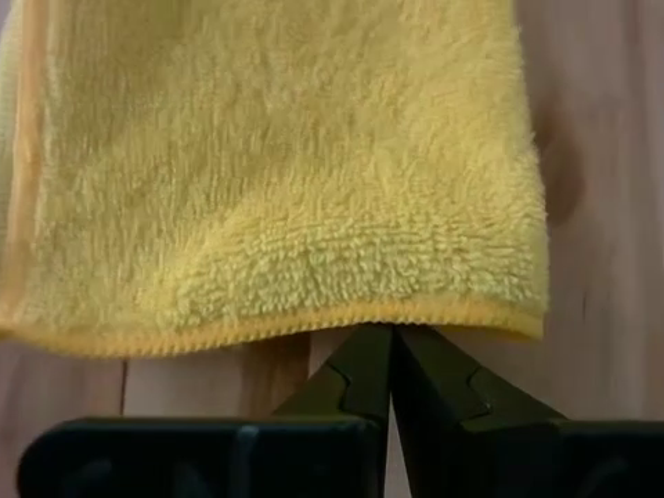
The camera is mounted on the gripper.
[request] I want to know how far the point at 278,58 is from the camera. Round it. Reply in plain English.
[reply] Its depth is about 0.11 metres.
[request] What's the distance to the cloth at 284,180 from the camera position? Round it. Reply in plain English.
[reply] 0.11 metres or so.
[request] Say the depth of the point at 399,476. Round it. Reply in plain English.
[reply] I'd say 0.11 metres.
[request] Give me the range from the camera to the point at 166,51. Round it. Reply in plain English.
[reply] Looks like 0.11 metres.
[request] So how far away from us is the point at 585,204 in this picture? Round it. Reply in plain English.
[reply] Estimated at 0.12 metres.
